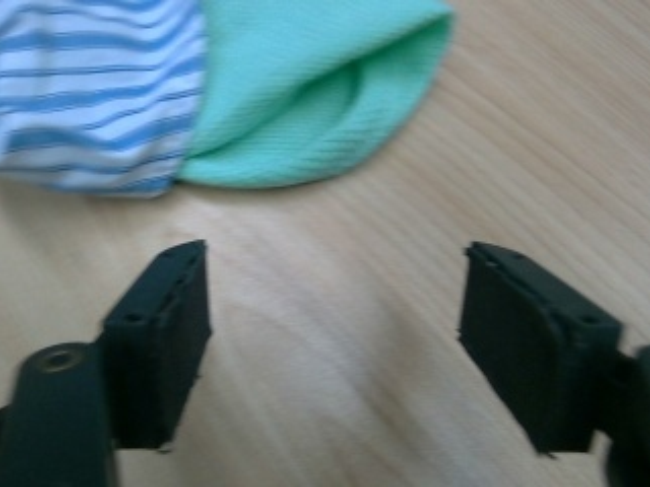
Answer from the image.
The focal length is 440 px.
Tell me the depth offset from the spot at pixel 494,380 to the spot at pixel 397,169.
approximately 2 inches
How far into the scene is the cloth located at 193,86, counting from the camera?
approximately 5 inches
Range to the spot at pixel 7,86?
approximately 4 inches
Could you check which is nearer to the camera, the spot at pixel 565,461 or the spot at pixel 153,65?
the spot at pixel 565,461
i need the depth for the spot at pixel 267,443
approximately 4 inches
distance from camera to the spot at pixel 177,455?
approximately 4 inches
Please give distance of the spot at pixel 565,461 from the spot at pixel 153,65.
approximately 6 inches
